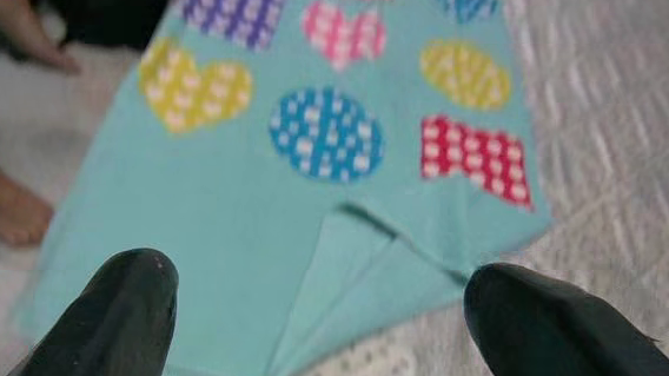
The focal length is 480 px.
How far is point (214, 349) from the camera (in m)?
0.367
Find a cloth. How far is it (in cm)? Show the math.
Position in the image: (313, 138)
Opposite edges: (75, 184), (537, 184)
Size in pixels = 537 − 75 = 462 px
Physical size ≈ 49.6 cm
Distance from the camera = focal length × physical size ÷ size in pixels = 480 × 49.6 ÷ 462 = 51.5 cm
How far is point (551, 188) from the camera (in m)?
0.570
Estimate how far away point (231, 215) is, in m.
0.436
